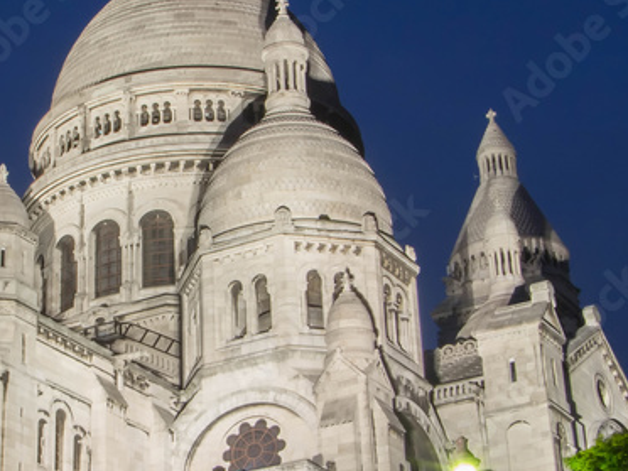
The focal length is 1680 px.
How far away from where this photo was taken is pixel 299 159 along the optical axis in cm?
6439

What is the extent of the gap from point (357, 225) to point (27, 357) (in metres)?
15.4

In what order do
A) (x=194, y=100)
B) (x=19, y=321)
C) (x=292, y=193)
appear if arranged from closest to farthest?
1. (x=19, y=321)
2. (x=292, y=193)
3. (x=194, y=100)

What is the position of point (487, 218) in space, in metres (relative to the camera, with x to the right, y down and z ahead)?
(7.91, -0.76, 78.55)

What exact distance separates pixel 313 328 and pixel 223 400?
4.23 m

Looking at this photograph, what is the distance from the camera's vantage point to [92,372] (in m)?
57.6

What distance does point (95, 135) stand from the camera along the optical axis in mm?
76402

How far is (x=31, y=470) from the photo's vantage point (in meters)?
52.5

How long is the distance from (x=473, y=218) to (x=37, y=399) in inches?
1239

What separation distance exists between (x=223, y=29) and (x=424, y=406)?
23.3 m

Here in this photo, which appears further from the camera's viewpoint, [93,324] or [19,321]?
[93,324]

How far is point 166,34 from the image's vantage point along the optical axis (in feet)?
257

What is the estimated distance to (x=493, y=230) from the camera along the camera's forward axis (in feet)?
239

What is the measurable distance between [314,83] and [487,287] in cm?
1245

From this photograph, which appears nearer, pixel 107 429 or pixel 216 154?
pixel 107 429

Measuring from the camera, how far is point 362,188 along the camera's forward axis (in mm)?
65118

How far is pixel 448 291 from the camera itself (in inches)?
3189

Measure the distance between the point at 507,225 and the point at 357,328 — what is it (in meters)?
16.8

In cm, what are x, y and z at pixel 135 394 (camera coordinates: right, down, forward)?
(-638, 570, 5990)

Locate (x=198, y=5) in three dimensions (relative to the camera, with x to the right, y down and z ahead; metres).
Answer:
(-5.47, -10.85, 79.50)

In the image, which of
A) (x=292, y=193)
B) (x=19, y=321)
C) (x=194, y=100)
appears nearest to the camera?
(x=19, y=321)

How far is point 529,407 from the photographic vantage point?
211 feet

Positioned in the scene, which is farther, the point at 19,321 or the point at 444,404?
the point at 444,404
